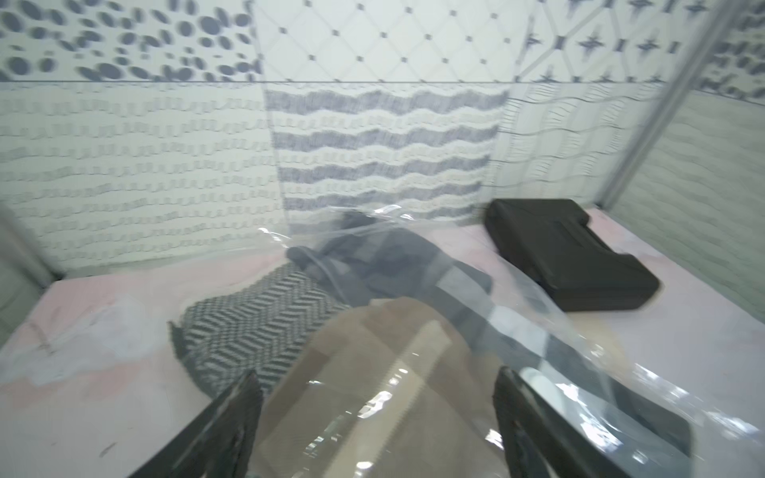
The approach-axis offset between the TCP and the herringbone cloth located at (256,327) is 18.9 centimetres.
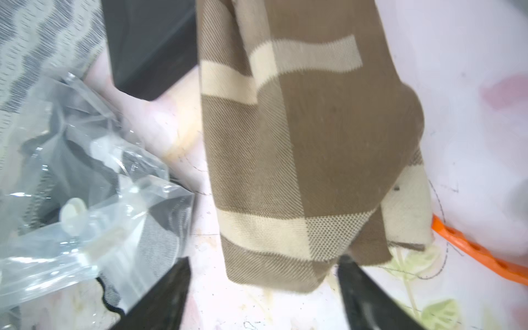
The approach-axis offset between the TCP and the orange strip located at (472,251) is 3.2 centimetres.
